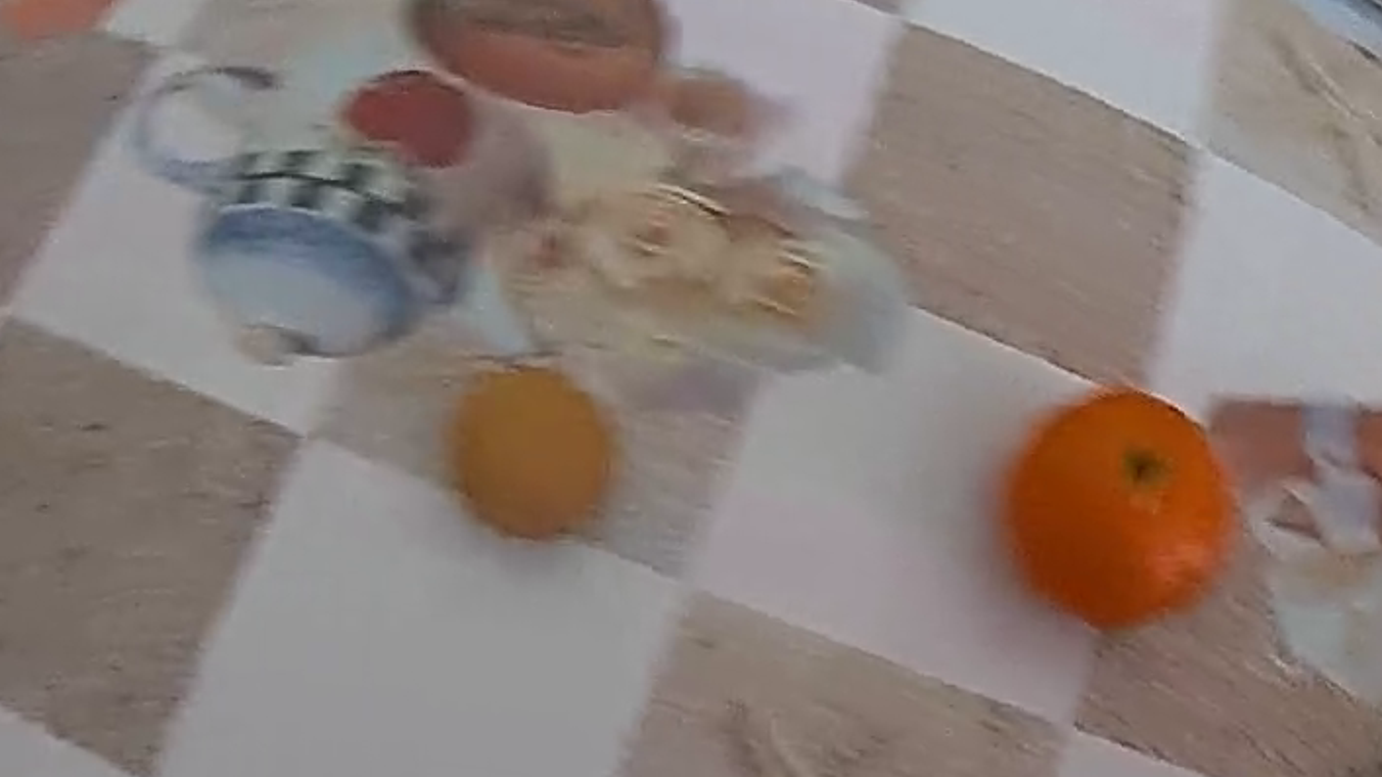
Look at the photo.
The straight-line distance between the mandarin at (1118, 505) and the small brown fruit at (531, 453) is 3.4 inches.
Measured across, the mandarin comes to 1.5 inches.
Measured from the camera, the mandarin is 6.8 inches away.
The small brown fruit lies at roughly 6.8 inches from the camera.
